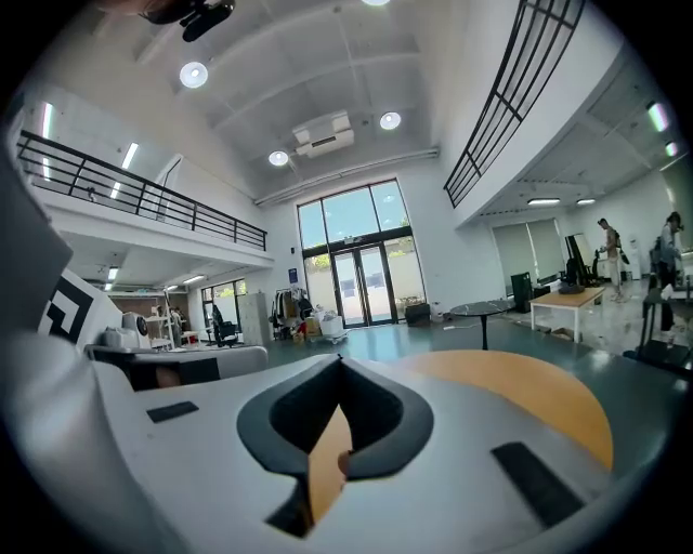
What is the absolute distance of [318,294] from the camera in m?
4.841

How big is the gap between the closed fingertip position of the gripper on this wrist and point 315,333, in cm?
388.8

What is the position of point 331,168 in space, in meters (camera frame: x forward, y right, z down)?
(4.321, -0.343, -3.281)

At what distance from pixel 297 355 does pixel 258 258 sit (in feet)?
9.608

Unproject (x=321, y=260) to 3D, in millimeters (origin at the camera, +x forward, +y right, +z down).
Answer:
(4886, -677, -552)

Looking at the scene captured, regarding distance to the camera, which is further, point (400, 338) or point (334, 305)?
point (334, 305)

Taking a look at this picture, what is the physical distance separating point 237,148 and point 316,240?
3515mm

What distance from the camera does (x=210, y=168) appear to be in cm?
305.9

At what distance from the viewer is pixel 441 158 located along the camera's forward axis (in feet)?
11.482

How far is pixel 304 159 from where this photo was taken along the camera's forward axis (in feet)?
13.918

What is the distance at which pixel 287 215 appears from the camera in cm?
500.7

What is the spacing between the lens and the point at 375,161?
12.866 feet

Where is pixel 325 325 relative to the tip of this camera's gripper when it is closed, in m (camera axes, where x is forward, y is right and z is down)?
(3.515, -0.403, 1.008)

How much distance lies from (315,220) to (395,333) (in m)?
4.001

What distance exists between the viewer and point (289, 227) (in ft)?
16.279

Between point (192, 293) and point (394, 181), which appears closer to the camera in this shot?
point (394, 181)

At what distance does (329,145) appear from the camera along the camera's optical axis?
3529mm

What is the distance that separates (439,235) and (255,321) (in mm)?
5797

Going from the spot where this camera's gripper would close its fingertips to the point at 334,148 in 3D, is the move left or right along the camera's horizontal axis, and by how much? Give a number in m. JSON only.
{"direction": "left", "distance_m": 0.241}

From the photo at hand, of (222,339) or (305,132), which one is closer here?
(305,132)

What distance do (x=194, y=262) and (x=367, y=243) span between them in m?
4.937

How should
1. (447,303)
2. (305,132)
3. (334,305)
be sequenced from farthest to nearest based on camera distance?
(334,305)
(447,303)
(305,132)

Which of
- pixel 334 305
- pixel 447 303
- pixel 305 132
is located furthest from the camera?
pixel 334 305

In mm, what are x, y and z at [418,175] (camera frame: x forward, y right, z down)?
(3991, 2144, -2940)

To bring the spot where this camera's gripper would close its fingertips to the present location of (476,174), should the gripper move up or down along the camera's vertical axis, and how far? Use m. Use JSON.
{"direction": "up", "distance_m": 2.120}

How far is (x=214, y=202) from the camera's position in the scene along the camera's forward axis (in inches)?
131.98

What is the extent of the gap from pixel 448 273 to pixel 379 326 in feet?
7.534
